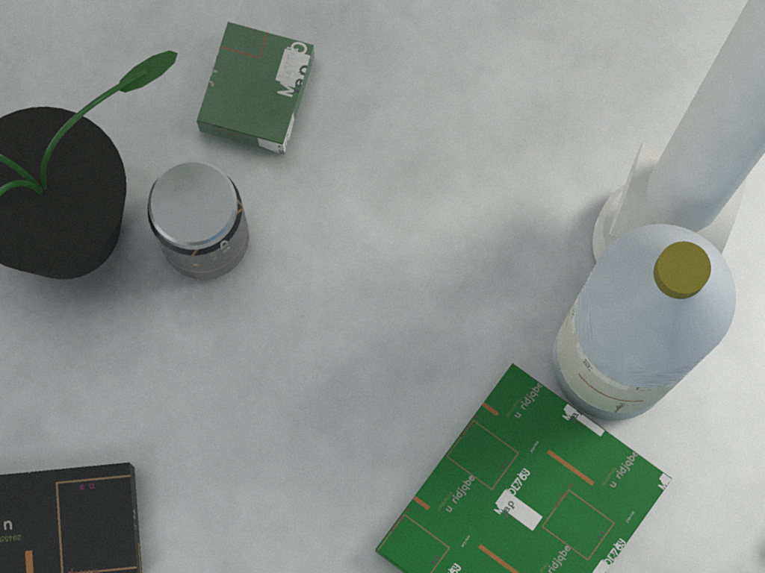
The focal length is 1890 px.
the bottle at x=643, y=321/the jar at x=198, y=219 closer to camera: The bottle
the box at x=255, y=88 camera distance: 4.5 feet
camera-to-point x=537, y=282 distance: 4.5 feet
estimated depth of point x=477, y=490: 4.3 feet
range to point x=52, y=562: 4.2 feet
distance from camera to point x=273, y=57: 4.5 feet
